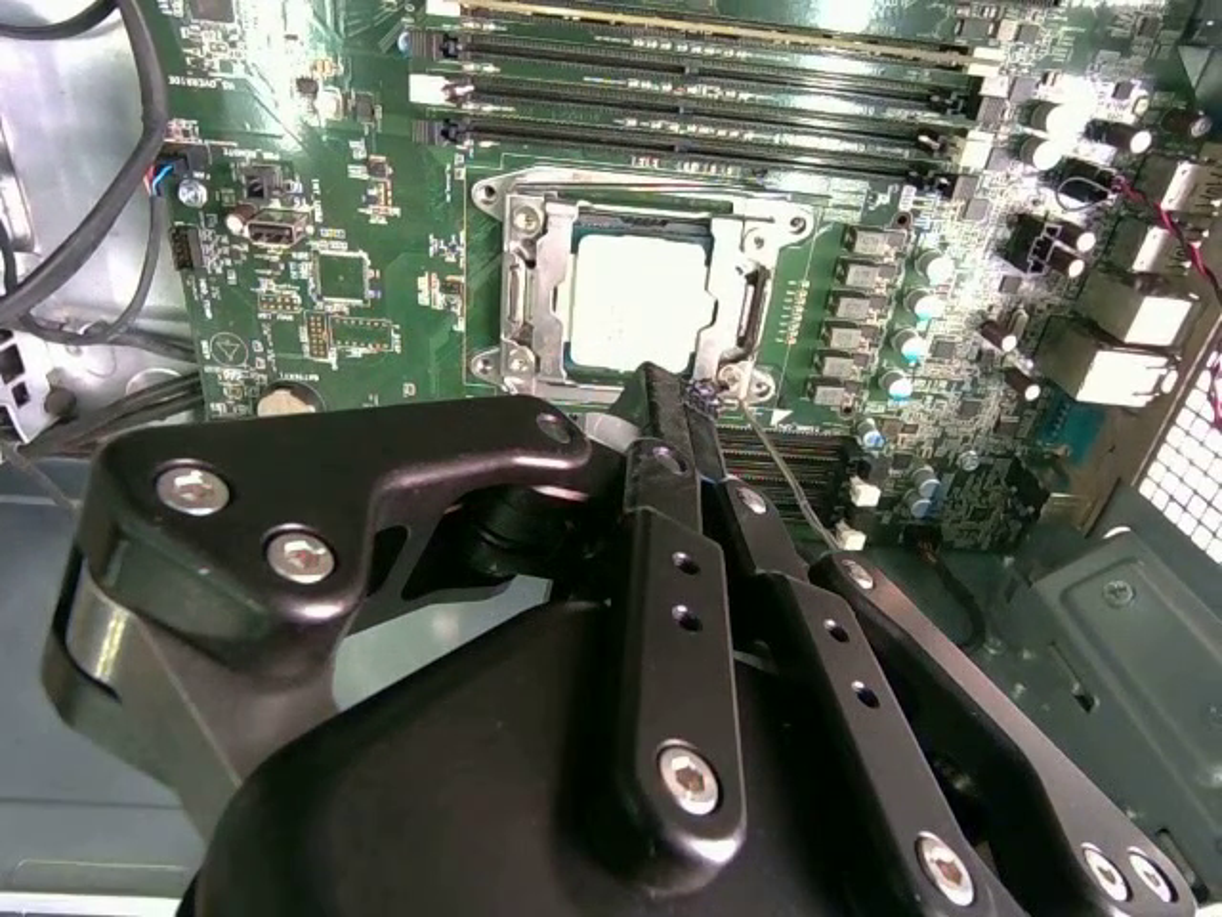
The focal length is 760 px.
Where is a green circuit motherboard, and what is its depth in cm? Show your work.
Location: (443, 199)
Opposite edges: (182, 274), (1110, 274)
Span in pixels = 1110 - 182 = 928 px
Real span ≈ 29.1 cm
Distance from the camera = focal length × real span / span in pixels = 760 × 29.1 / 928 = 23.8 cm
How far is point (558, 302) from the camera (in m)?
0.235
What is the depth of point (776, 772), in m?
0.076
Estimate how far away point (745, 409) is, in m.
0.256
